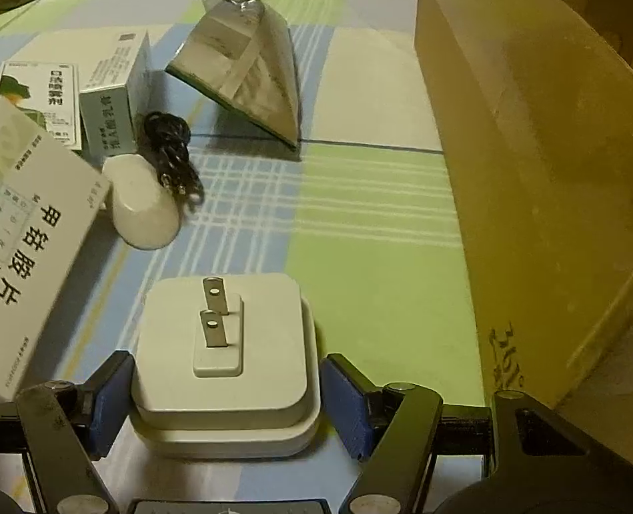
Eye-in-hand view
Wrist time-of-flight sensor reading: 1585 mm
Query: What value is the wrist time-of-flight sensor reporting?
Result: The wrist time-of-flight sensor is reporting 1585 mm.
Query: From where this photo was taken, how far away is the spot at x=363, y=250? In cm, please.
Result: Roughly 23.0 cm.
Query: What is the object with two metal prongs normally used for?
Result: Plugging into a power outlet
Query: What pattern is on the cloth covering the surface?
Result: The cloth has a plaid pattern with coloured blocks and crossing white lines.
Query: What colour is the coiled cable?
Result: The coiled cable is black.
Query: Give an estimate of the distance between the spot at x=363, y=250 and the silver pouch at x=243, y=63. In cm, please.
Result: Roughly 12.6 cm.
